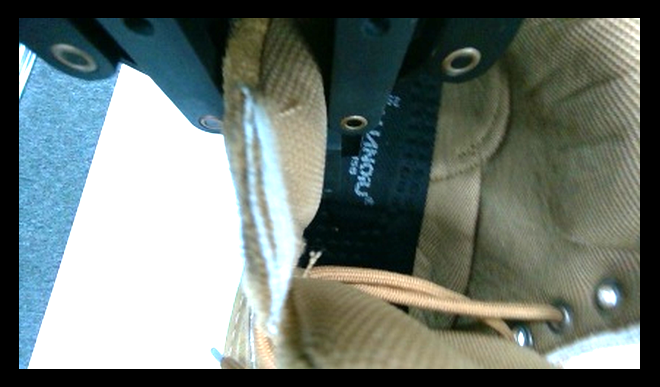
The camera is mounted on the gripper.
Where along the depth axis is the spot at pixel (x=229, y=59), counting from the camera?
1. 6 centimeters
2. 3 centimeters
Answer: 1
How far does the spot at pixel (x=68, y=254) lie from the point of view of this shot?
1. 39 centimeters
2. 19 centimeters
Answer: 2
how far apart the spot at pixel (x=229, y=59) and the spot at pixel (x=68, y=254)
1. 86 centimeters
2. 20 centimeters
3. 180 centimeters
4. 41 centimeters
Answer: 2
